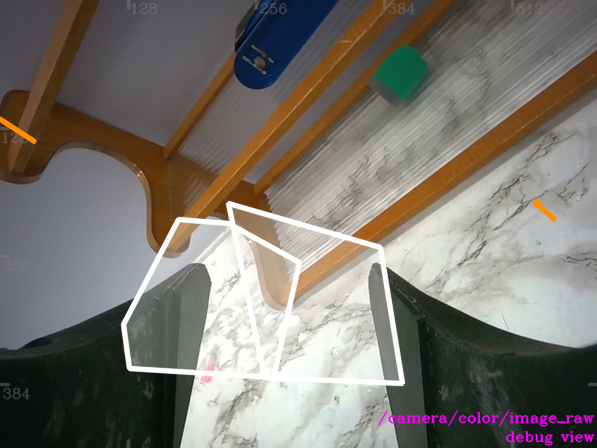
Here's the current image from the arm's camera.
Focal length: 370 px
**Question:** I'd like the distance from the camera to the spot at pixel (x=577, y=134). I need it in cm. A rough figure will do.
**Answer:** about 27 cm

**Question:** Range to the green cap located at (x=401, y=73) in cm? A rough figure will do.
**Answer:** about 36 cm

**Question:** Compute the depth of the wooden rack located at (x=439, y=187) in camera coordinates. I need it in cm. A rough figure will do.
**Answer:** about 31 cm

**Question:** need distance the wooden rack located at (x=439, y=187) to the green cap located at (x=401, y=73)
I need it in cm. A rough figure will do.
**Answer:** about 13 cm

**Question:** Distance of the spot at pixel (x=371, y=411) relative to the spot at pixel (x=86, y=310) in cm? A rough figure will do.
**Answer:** about 58 cm

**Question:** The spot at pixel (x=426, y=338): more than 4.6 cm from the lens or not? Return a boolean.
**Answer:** true

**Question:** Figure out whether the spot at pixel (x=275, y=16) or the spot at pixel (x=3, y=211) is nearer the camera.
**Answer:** the spot at pixel (x=275, y=16)

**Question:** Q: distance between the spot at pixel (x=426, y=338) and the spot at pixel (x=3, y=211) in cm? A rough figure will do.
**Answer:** about 55 cm

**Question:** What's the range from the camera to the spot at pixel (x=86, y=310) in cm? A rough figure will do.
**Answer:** about 68 cm

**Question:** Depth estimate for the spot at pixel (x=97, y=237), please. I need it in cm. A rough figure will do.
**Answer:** about 53 cm

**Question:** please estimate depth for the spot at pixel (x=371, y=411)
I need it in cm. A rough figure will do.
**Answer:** about 33 cm

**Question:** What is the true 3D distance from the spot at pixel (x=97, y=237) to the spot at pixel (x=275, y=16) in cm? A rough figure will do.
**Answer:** about 42 cm

